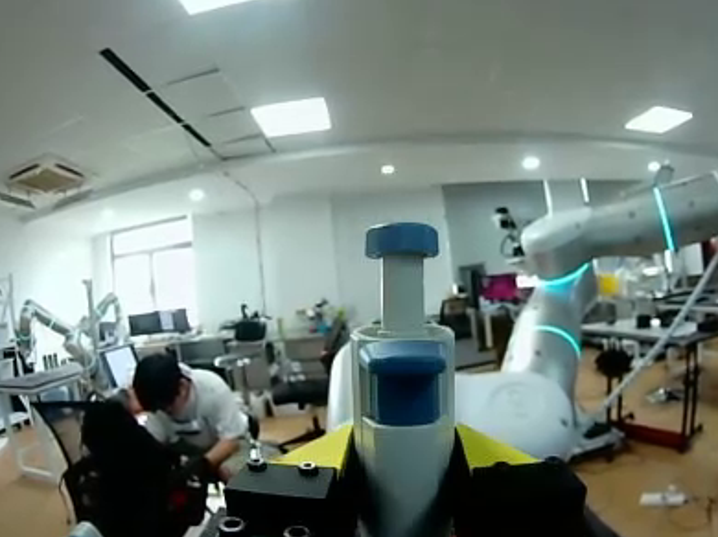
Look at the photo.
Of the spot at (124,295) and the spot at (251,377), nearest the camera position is the spot at (251,377).
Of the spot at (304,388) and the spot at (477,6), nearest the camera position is the spot at (477,6).
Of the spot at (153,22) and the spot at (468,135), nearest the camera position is the spot at (153,22).
